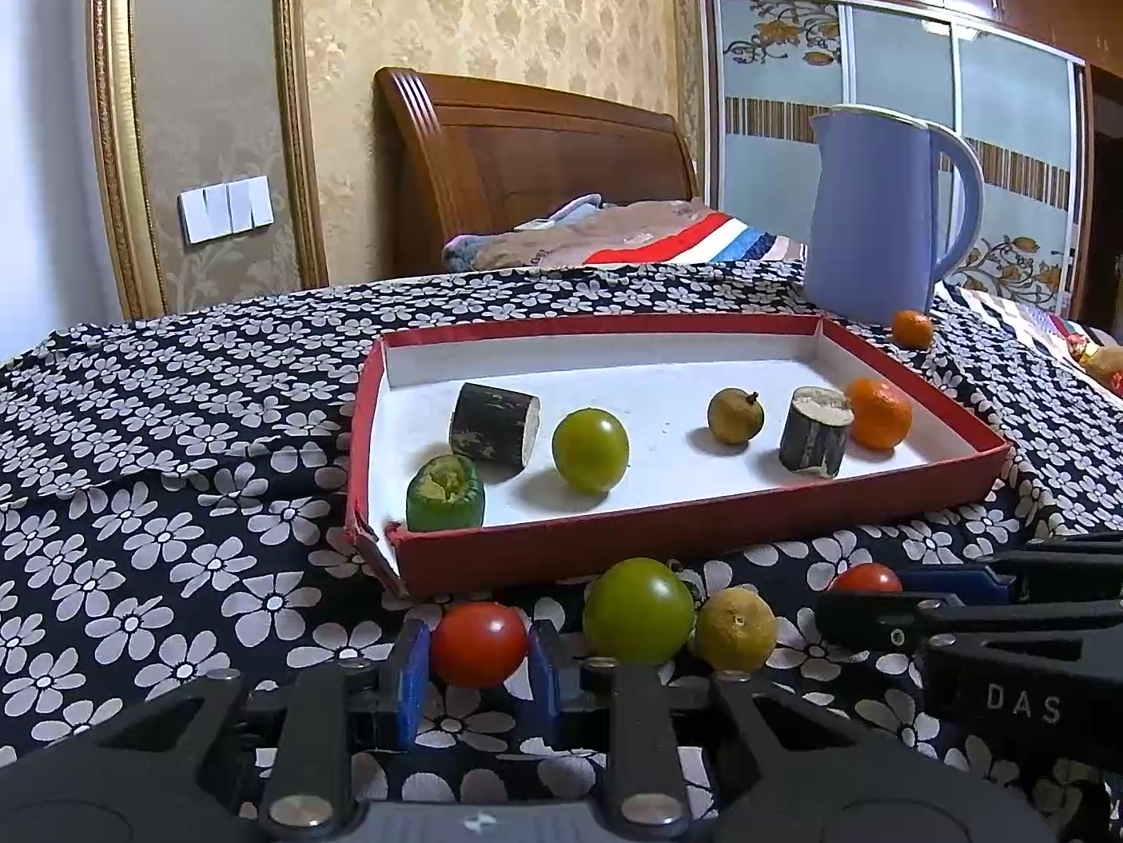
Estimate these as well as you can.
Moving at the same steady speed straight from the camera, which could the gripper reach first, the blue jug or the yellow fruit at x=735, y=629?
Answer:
The yellow fruit.
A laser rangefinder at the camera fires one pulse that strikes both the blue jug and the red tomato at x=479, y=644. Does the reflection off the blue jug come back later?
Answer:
Yes.
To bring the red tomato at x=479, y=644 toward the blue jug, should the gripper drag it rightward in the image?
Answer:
Yes.
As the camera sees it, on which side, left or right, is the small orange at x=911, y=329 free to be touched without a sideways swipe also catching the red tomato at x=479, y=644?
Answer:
Right.
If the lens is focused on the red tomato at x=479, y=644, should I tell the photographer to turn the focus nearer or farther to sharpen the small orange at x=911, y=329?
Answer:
Farther.
